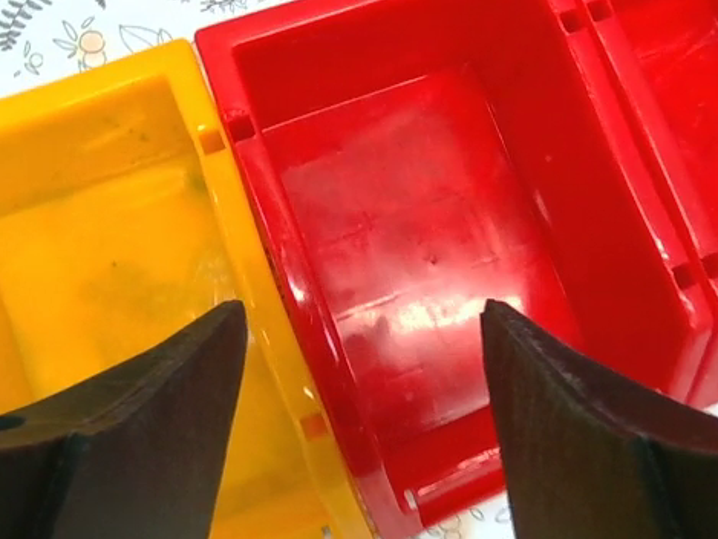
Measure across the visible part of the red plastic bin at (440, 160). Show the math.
Actual size ~ 11.8 cm
Edges: (283, 292), (631, 143)
Size in pixels = sqrt((631 - 283)**2 + (292 - 143)**2) = 379 px
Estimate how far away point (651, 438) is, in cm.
6.5
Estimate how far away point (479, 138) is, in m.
0.27
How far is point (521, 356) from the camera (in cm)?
10.7
